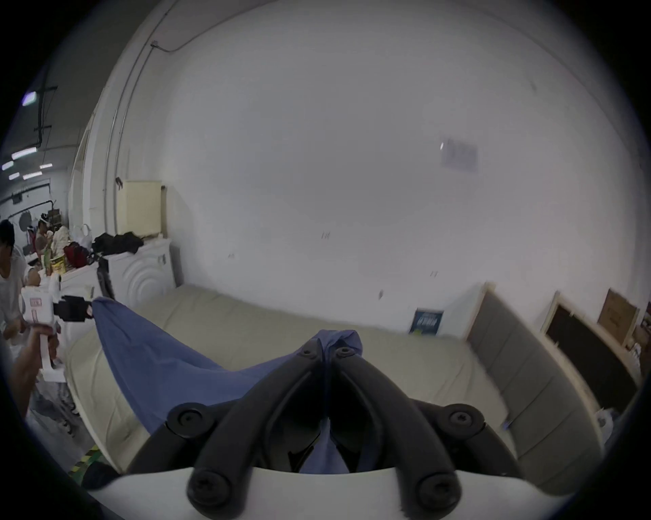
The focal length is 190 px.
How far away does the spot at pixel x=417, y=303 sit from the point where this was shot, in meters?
around 1.003 meters
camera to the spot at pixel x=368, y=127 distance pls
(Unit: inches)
around 32.5 inches
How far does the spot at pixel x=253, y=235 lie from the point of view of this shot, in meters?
around 1.140 meters
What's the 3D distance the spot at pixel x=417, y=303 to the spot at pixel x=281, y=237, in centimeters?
around 87.5 centimeters
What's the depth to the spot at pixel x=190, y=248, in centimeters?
around 132.2 centimeters
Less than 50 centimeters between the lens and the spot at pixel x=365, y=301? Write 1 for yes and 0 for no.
0
